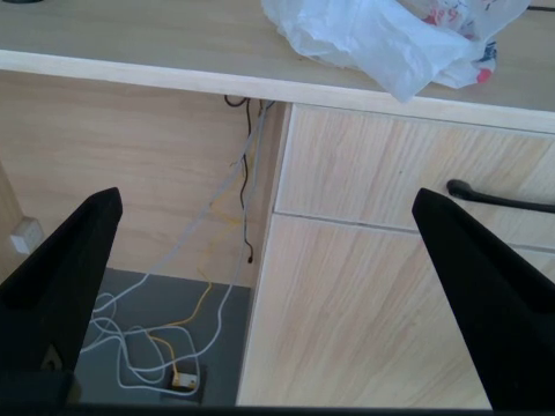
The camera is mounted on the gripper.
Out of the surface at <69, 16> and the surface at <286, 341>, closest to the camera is the surface at <69, 16>.
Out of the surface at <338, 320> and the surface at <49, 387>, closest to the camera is the surface at <49, 387>.
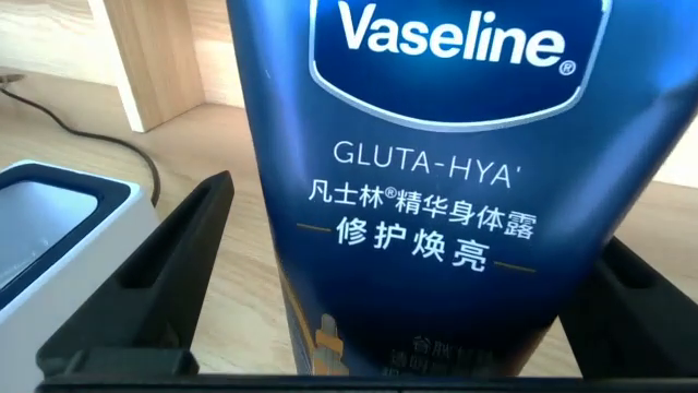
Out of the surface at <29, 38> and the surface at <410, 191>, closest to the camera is the surface at <410, 191>.
